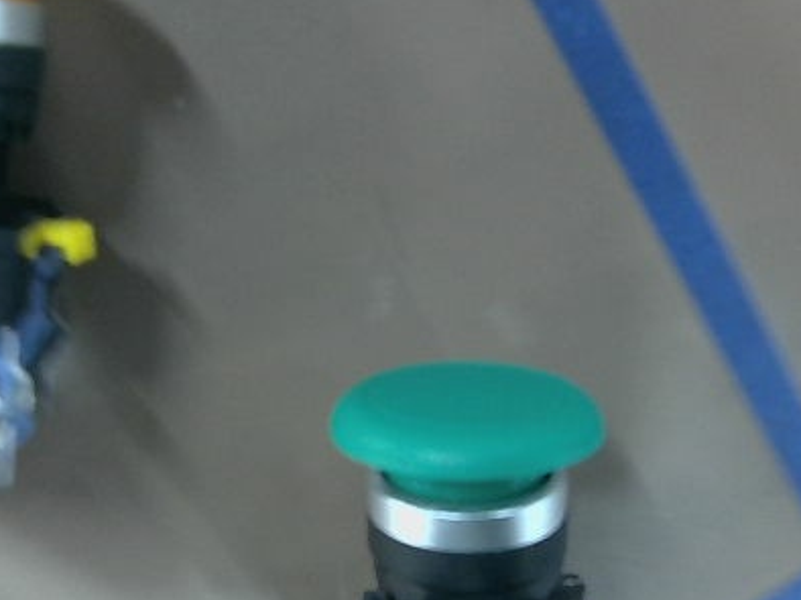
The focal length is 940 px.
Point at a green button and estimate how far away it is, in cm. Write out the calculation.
Position in the image: (462, 434)
Edges: (332, 434), (602, 434)
Span in pixels = 602 - 332 = 270 px
Actual span ≈ 3.9 cm
Depth = focal length × actual span / span in pixels = 940 × 3.9 / 270 = 13.6 cm
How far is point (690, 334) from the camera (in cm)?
17.4
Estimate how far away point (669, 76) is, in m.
0.162
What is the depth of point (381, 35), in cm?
15.4
